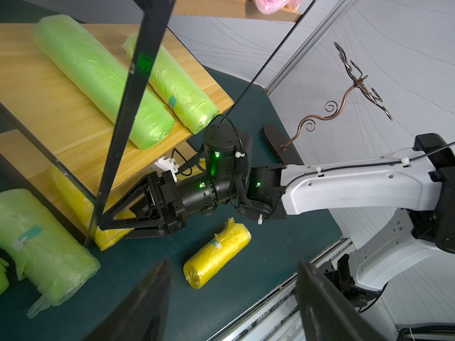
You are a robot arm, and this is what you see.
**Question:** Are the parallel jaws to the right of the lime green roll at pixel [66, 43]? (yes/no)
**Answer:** Yes

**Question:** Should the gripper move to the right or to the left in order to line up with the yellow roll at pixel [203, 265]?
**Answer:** Left

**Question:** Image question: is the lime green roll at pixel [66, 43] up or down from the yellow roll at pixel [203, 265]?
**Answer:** Up

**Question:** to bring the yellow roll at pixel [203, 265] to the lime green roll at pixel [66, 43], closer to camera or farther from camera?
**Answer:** Closer

